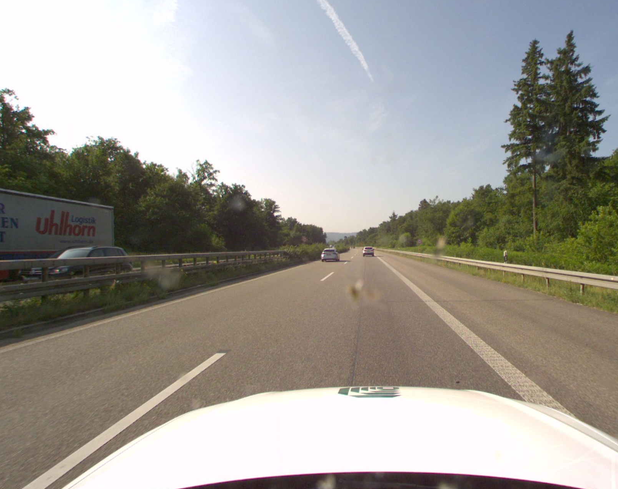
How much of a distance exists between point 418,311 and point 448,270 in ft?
50.1

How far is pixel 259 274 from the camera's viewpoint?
77.1 feet

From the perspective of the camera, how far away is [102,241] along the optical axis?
22.4 metres

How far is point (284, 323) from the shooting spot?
25.5 feet

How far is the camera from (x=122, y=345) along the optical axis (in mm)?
6601

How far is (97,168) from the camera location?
59026mm

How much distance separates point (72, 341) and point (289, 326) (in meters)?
3.64

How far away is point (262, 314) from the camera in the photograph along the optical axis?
895cm

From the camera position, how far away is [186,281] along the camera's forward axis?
1492cm

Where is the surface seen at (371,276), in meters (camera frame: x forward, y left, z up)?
(19.62, -3.50, -1.66)

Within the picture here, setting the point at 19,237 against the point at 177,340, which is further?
the point at 19,237

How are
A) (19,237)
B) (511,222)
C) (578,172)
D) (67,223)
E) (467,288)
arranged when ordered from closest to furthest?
(467,288) < (19,237) < (67,223) < (578,172) < (511,222)

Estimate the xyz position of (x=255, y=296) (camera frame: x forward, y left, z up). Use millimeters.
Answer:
(12509, 1608, -1655)

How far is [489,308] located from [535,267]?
199 inches

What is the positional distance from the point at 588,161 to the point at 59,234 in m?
53.6

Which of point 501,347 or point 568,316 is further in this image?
point 568,316

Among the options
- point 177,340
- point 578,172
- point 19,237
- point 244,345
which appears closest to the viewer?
point 244,345

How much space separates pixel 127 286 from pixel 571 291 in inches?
513

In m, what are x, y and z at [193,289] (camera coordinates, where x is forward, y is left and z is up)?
(14.99, 4.22, -1.70)

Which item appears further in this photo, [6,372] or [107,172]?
[107,172]

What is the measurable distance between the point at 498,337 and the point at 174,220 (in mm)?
60417

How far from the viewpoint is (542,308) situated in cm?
822

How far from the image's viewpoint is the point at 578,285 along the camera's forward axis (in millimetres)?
11224
